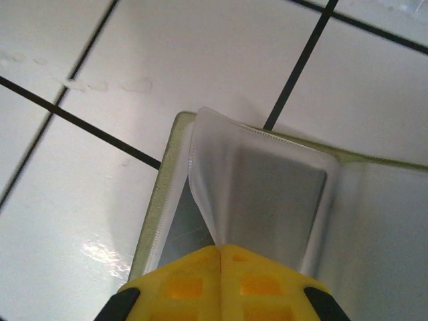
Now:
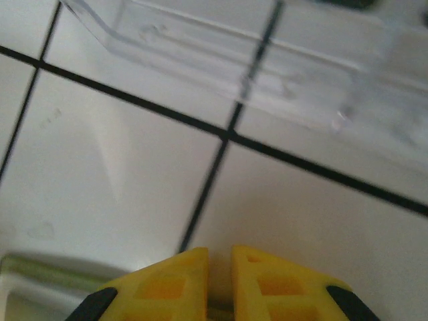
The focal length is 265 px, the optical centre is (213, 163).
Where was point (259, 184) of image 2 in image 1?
[352, 48]
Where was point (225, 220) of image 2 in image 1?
[322, 74]
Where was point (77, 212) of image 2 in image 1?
[180, 68]
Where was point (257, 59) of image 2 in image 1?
out of view
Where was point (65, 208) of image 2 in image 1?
[168, 65]
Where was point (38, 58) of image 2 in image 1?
out of view
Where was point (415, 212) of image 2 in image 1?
out of view
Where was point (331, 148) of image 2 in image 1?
[409, 24]
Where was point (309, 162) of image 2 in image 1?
[392, 34]
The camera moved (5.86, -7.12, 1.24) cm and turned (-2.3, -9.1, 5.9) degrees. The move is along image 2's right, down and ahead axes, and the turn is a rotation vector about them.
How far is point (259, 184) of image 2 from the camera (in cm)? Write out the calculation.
In image 1: (352, 48)
Lens distortion: small
With the camera's turn undone = (352, 48) rotated by (2.3, 9.1, -5.9) degrees = (399, 5)
Disparity in y = 5 - 184 = -179 px
Pixels from centre = 5 - 163 = -158 px
Depth = (focal length * move down - pixels from centre * move ahead) / disparity = (265 * (-7.12) - (-158) * 1.24) / (-179) = (-1886.8 - (-195.92)) / (-179) = -1690.88 / (-179) = 9.4 cm
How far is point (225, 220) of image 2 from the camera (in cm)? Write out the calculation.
In image 1: (322, 74)
Lens distortion: small
With the camera's turn undone = (322, 74) rotated by (2.3, 9.1, -5.9) degrees = (366, 40)
Disparity in y = 40 - 220 = -180 px
Pixels from centre = 40 - 163 = -123 px
Depth = (focal length * move down - pixels from centre * move ahead) / disparity = (265 * (-7.12) - (-123) * 1.24) / (-180) = (-1886.8 - (-152.52)) / (-180) = -1734.28 / (-180) = 9.6 cm
